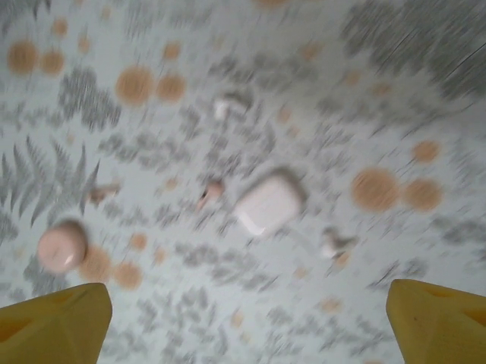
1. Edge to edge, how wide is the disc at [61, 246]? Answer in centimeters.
It's about 5.5 cm across.
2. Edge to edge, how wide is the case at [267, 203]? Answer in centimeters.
It's about 4.5 cm across.
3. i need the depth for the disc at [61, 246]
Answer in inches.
It's 12.0 in away.
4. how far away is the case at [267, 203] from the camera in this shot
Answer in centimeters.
26.2 cm from the camera.
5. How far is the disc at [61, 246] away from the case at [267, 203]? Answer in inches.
Roughly 8.7 in in a straight line.
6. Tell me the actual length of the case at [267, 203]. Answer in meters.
0.067 m.
